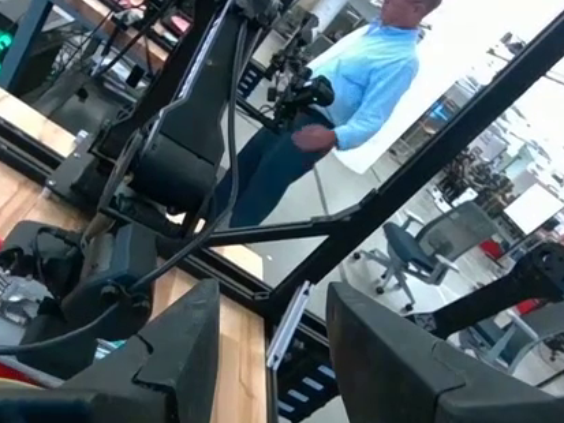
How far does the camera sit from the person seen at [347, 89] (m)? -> 1.768 metres
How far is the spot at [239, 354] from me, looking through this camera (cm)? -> 68.0 centimetres
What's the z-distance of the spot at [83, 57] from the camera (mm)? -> 2424 millimetres
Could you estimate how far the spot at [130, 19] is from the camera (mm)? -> 1590 millimetres
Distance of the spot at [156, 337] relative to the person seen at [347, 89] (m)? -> 1.788 metres
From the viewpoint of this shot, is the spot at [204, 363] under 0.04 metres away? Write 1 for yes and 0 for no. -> 0
